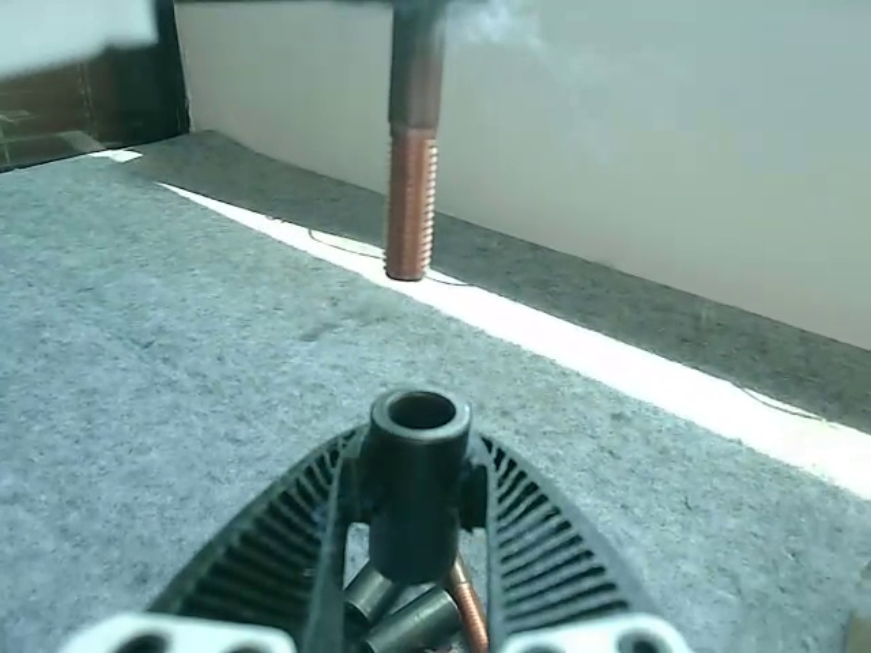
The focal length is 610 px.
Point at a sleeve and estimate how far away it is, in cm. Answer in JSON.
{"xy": [411, 470], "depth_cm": 11.0}
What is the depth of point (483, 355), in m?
0.382
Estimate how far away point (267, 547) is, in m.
0.088
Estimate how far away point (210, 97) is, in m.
0.695
